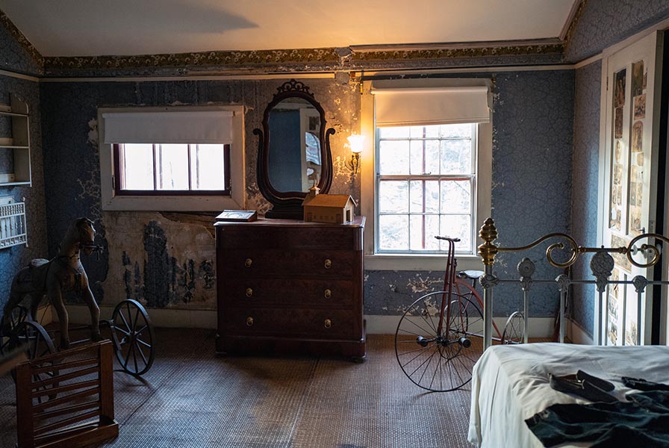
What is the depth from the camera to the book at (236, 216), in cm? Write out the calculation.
Edges: (216, 216), (257, 217)
Physical span across the line of sight ≈ 37.4 cm
Span in the image = √((257 − 216)² + (217 − 216)²) = 41 px
Focal length ≈ 600 px
Depth = focal length × physical span ÷ span in the image = 600 × 37.4 ÷ 41 = 547.3 cm
